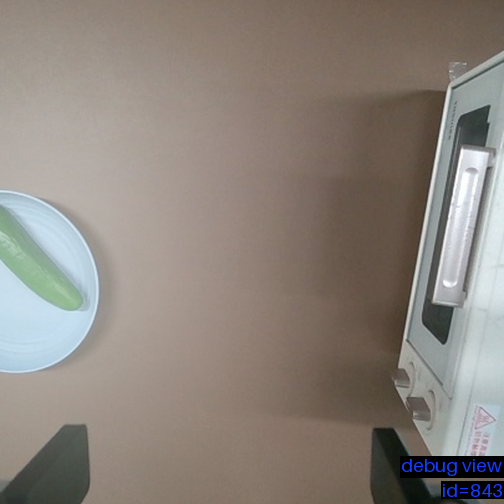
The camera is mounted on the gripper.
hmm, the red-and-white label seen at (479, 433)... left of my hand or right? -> Right.
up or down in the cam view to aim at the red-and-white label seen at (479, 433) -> Down.
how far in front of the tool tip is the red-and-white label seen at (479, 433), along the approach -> Approximately 23.9 centimeters.
